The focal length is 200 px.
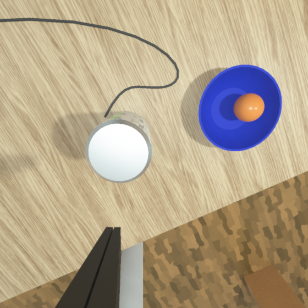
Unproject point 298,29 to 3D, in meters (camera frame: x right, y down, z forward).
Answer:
(0.206, -0.178, 0.286)

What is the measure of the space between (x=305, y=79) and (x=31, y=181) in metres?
0.458

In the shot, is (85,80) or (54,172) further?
(54,172)

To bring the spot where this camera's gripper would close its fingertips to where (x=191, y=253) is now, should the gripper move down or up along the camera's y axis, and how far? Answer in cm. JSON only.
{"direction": "down", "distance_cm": 66.9}

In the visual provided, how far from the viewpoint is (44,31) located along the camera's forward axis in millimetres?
271

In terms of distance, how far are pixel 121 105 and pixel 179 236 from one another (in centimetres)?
129.7

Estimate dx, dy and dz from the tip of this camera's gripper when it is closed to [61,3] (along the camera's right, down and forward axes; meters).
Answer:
(-0.098, -0.247, 0.146)

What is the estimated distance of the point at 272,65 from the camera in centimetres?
29.8

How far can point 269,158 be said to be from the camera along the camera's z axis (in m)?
0.338

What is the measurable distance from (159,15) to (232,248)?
5.144ft

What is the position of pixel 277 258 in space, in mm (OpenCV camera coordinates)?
(917, 777, 1497)

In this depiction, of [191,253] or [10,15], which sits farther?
[191,253]

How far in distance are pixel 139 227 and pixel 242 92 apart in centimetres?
28.1

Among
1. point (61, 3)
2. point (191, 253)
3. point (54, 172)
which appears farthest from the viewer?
point (191, 253)

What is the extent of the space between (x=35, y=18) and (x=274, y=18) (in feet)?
1.067

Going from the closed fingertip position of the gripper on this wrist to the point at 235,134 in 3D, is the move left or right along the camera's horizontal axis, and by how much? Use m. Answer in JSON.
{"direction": "right", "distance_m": 0.151}

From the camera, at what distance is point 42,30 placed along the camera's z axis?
0.270 m

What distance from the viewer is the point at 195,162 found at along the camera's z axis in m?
0.333

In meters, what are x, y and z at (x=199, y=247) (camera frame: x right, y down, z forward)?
(0.324, 0.670, 1.434)

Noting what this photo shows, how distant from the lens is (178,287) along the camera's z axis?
1523mm

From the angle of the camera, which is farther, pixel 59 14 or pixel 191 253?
pixel 191 253

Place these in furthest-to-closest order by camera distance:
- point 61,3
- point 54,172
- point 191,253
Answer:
point 191,253 → point 54,172 → point 61,3

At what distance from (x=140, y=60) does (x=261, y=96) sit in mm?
184

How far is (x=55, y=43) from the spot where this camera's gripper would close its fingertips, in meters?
0.279

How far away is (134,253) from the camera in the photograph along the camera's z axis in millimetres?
619

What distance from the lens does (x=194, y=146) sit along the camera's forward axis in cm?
32.5

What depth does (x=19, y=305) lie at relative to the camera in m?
1.490
